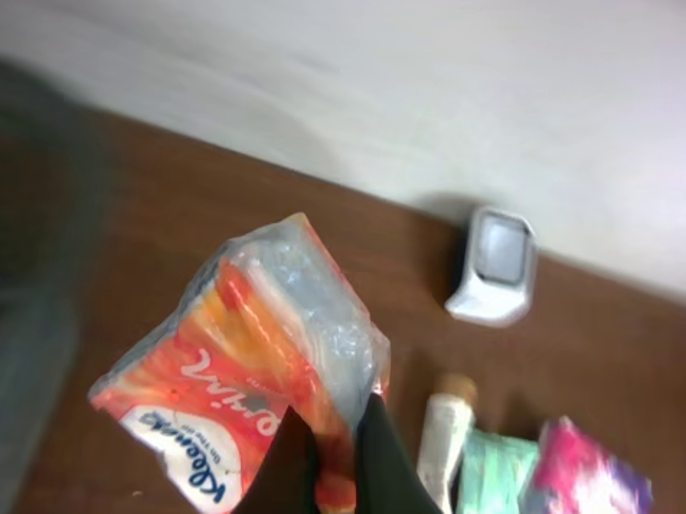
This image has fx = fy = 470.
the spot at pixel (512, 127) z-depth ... 0.51 m.
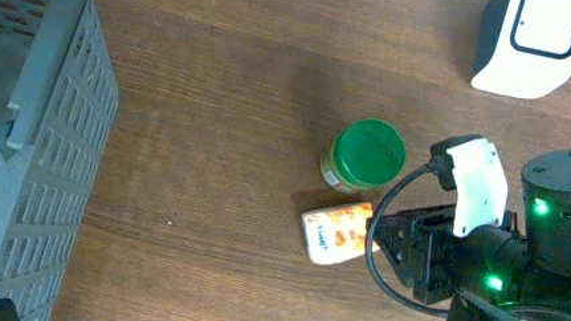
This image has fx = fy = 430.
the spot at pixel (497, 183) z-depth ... 0.36 m.
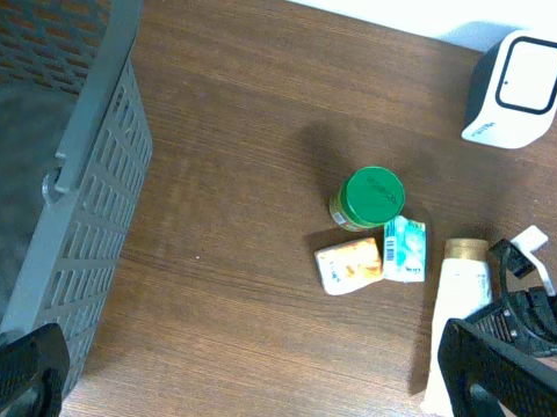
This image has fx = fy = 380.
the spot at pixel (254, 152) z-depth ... 0.51 m.
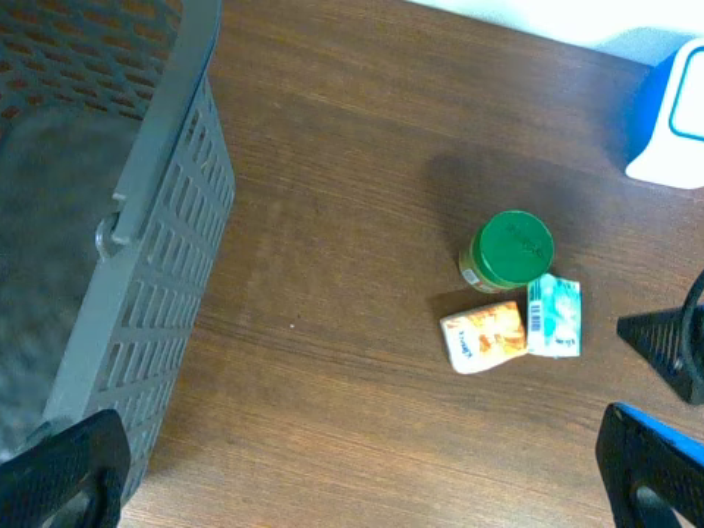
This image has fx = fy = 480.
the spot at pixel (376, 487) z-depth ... 0.46 m.
